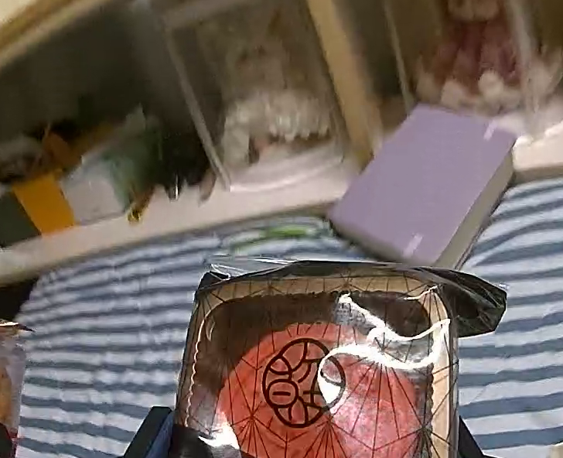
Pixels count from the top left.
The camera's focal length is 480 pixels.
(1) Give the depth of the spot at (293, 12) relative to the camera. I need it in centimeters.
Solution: That's 42.6 centimeters.
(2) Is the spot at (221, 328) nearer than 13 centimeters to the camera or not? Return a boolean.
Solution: true
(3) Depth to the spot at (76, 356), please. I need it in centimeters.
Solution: Looks like 39.4 centimeters.
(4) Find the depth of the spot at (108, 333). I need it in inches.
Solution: Somewhere near 15.8 inches.
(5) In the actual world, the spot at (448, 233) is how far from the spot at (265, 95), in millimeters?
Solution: ~242 millimeters
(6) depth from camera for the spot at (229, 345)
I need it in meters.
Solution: Close to 0.096 meters.
